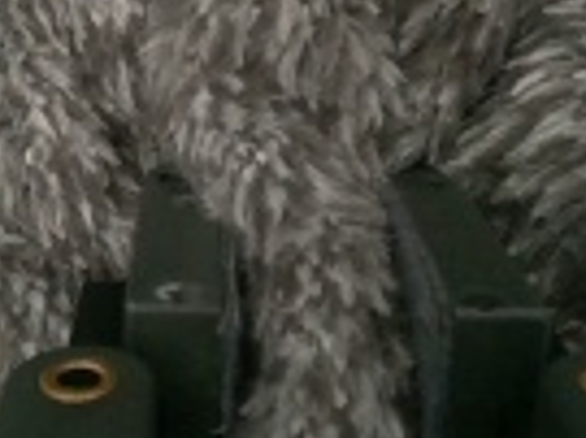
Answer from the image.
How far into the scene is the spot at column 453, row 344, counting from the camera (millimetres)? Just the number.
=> 72
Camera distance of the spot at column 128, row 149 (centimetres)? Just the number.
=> 9.6
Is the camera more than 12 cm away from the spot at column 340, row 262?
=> Nope
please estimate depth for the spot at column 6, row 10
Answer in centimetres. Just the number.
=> 10.8
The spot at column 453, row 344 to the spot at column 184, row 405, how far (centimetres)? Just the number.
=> 2.1
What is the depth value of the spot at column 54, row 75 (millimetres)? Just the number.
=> 98
